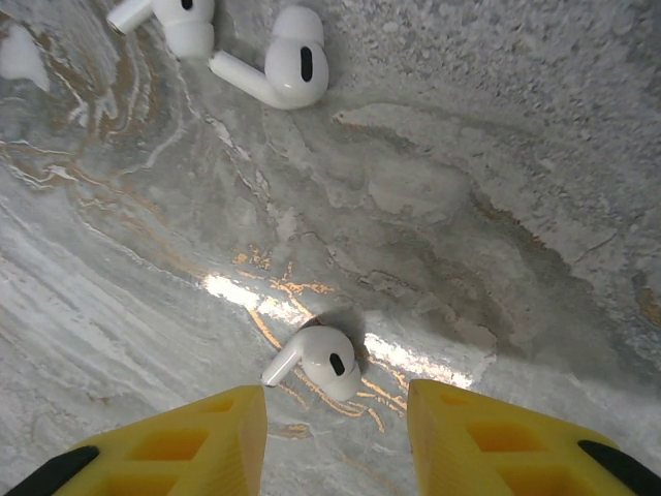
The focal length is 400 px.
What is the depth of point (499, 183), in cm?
9.5
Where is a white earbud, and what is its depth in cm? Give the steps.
Pixel: (324, 350)
Edges: (279, 352), (359, 369)
Apparent span = sqrt((359 - 279)**2 + (369 - 352)**2) = 82 px
Real span ~ 2.4 cm
Depth = focal length * real span / apparent span = 400 * 2.4 / 82 = 11.7 cm
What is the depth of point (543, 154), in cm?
9.1
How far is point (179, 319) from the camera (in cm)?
13.8
